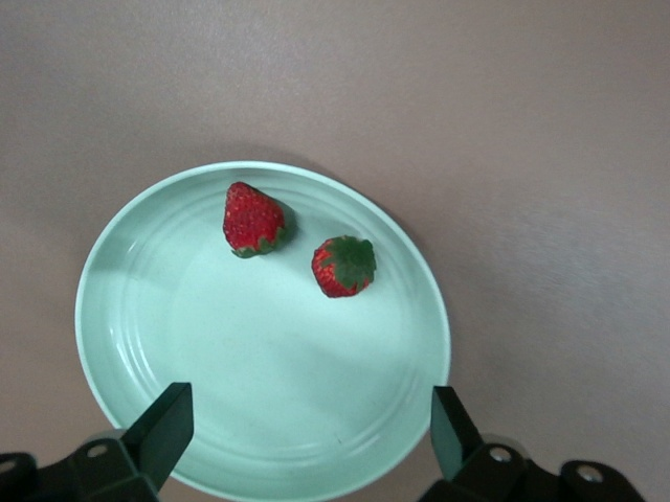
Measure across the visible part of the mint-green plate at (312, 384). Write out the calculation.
Physical span ≈ 19.4 cm
Edges: (76, 331), (448, 331)
Apparent span = 448 − 76 = 372 px
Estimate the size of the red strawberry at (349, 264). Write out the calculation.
Physical span ≈ 3.1 cm
Edges: (313, 271), (374, 261)
Apparent span = √((374 − 313)² + (271 − 261)²) = 62 px
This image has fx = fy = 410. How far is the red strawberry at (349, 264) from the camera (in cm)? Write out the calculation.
Distance = focal length × physical span / apparent span = 410 × 3.1 / 62 = 20.5 cm
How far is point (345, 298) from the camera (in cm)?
22.3
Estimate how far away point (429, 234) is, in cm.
21.6
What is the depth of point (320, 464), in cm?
24.2
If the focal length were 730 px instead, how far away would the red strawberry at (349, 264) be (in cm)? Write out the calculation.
Distance = focal length × physical span / apparent span = 730 × 3.1 / 62 = 36.5 cm
